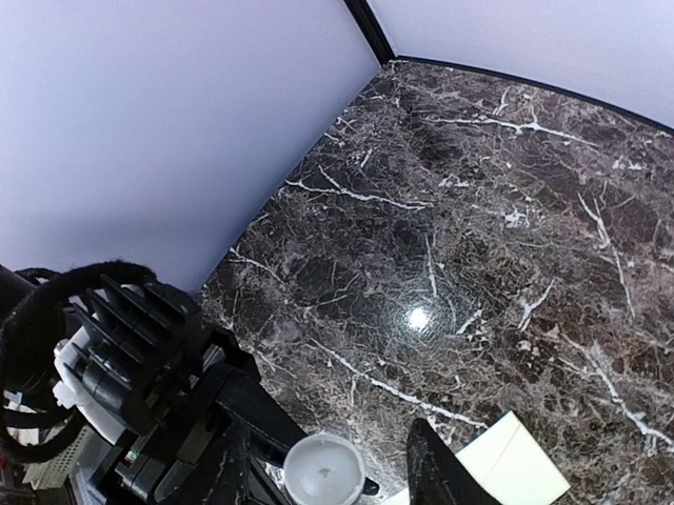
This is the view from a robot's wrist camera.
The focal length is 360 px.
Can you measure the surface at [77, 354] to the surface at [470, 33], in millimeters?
668mm

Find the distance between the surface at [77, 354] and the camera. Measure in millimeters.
80mm

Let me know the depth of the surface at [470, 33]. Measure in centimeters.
50.8cm

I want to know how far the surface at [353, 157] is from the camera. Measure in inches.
23.5in

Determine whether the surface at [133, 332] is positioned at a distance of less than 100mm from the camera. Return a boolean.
True

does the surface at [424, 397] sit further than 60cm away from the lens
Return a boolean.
False

